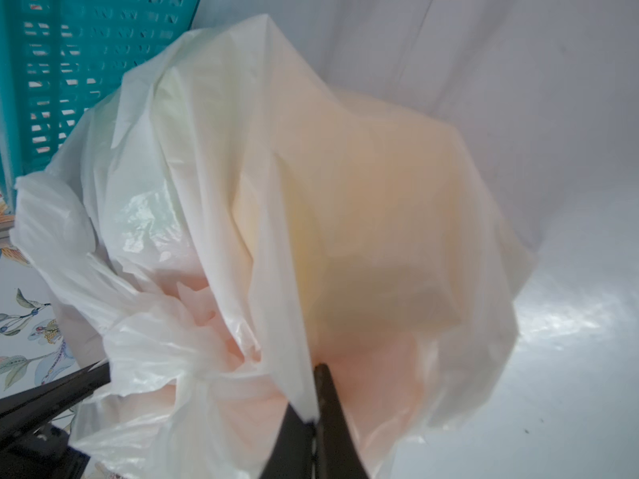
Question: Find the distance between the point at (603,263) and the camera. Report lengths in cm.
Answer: 9.6

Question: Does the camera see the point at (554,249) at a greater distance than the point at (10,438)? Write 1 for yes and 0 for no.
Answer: 0

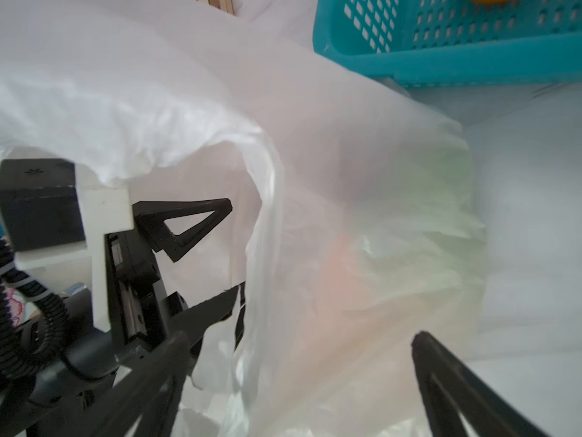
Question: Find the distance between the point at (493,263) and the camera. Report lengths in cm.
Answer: 19.5

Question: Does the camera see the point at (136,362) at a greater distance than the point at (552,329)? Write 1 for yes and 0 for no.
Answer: 0

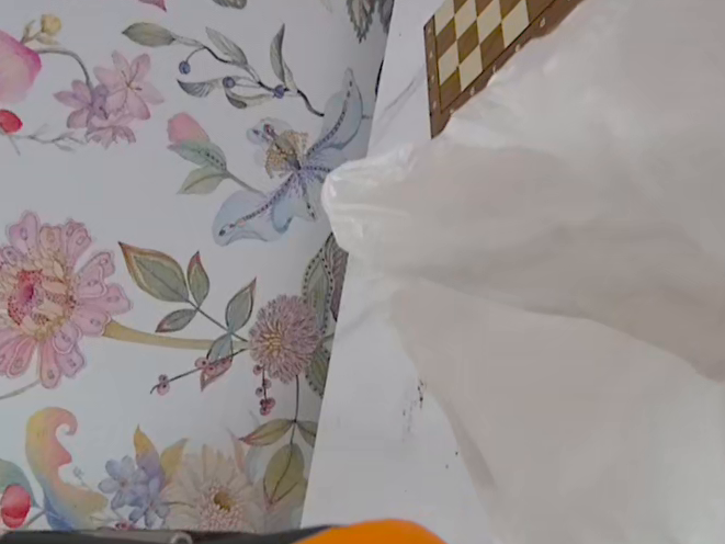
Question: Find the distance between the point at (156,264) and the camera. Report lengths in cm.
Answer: 75.4

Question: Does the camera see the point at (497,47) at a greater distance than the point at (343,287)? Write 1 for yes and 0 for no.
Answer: 0

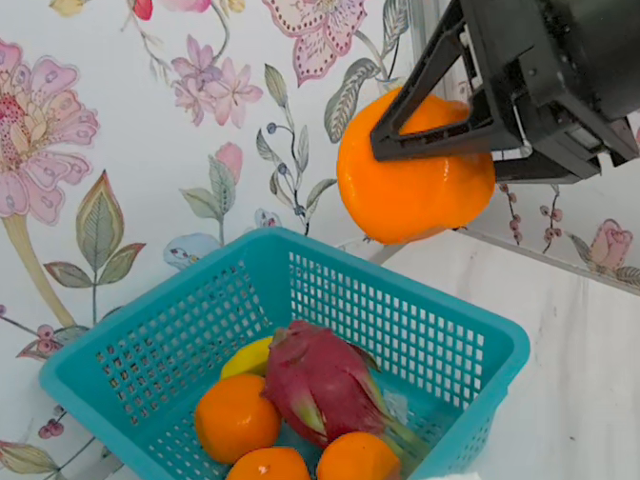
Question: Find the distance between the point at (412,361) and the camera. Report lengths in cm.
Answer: 60.6

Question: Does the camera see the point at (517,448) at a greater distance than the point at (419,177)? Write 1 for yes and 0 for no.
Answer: 1

